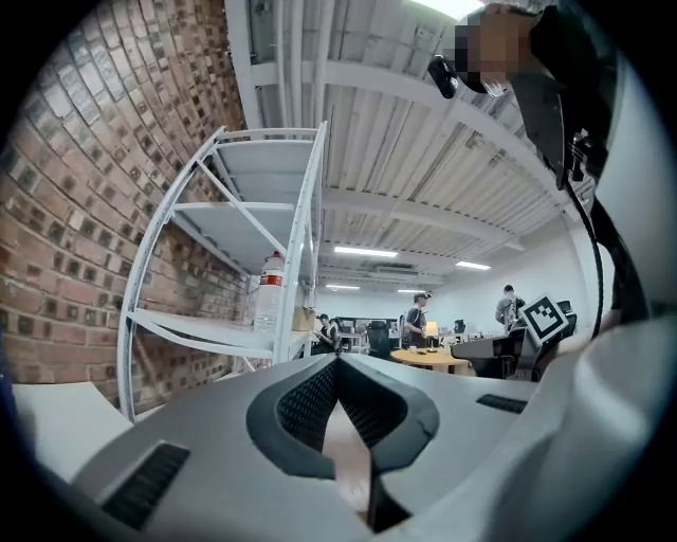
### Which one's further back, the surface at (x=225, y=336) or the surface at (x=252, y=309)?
The surface at (x=252, y=309)

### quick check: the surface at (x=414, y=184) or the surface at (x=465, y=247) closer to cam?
The surface at (x=414, y=184)

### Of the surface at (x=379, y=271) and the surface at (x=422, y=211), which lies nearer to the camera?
The surface at (x=422, y=211)

